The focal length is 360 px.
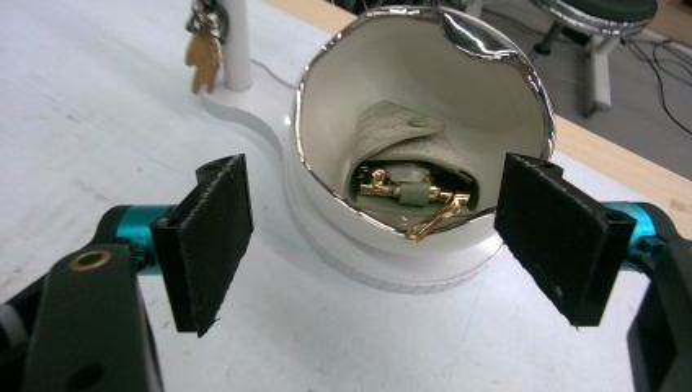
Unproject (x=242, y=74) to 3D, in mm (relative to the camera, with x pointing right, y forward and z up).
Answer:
(-75, 258, 88)

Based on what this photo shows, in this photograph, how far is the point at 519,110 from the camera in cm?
17.4

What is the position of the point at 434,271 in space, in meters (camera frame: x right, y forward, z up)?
(0.055, 0.217, -0.047)

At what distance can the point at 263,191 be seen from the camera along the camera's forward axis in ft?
0.786

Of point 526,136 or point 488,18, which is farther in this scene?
point 488,18

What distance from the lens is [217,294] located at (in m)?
0.081

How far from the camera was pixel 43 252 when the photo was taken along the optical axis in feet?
0.641

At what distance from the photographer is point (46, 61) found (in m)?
0.271

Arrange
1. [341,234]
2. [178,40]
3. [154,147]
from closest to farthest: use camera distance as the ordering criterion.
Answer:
[341,234] < [154,147] < [178,40]

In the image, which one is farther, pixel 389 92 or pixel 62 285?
pixel 389 92

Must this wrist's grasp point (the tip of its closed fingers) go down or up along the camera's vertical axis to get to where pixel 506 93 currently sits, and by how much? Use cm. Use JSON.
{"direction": "up", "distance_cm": 5.8}

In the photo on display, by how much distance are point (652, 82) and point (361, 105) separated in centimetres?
189.2

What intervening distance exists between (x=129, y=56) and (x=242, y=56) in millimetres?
114

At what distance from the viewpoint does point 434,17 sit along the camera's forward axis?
0.606ft

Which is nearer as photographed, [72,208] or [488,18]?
[72,208]

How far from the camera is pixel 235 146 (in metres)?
0.255

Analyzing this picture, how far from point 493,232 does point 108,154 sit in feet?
0.798

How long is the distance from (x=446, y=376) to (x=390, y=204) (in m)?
0.109

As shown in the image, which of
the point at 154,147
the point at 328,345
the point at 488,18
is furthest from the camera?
the point at 488,18

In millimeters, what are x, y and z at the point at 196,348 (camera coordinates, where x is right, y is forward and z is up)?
(-78, 185, -80)

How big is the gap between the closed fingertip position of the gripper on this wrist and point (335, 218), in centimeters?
7.3

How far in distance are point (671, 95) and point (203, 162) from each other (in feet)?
6.429

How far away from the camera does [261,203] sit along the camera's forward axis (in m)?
0.235

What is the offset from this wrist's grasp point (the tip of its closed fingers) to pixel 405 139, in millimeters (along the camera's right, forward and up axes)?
(20, 60, 34)

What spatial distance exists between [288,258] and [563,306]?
0.161 metres

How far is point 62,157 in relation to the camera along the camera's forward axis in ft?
0.750

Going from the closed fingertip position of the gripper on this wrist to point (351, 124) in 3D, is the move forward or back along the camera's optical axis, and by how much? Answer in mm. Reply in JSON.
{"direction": "forward", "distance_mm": 87}
